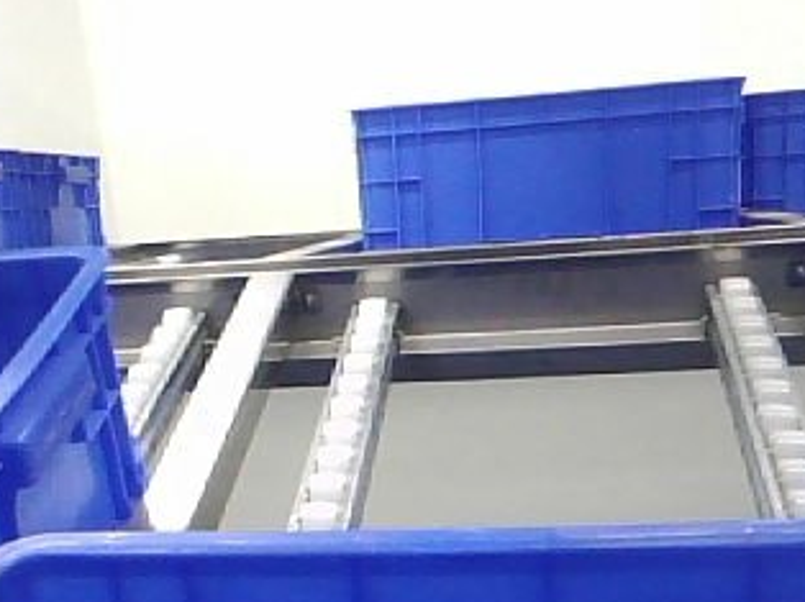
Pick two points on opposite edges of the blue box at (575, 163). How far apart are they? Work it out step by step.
Physical span ≈ 40.1 cm
Edge pixels: (359, 179), (737, 152)
Apparent span = √((737 - 359)² + (179 - 152)²) = 379 px
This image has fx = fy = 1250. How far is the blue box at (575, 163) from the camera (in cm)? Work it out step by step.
Distance = focal length · physical span / apparent span = 1250 · 40.1 / 379 = 132.3 cm
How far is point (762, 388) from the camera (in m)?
0.874
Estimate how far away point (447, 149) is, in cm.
135.7
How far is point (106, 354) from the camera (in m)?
0.732
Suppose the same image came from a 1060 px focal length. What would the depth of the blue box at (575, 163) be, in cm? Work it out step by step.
Distance = focal length · physical span / apparent span = 1060 · 40.1 / 379 = 112.2 cm
